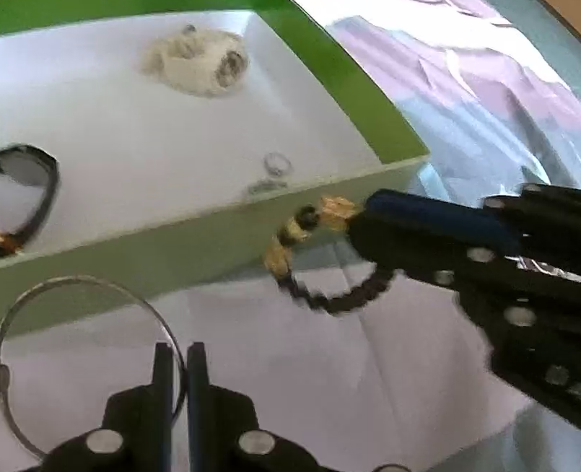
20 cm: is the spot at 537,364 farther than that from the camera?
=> no
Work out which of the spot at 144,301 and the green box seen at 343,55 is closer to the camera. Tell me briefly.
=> Closer: the spot at 144,301
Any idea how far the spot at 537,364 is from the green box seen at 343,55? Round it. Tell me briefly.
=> About 23 cm apart.
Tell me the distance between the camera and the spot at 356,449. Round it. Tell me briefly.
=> Around 21 cm.
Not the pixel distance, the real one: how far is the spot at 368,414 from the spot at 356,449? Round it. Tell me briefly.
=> Straight line: 2 cm.
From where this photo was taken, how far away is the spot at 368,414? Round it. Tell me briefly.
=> I'd estimate 22 cm.
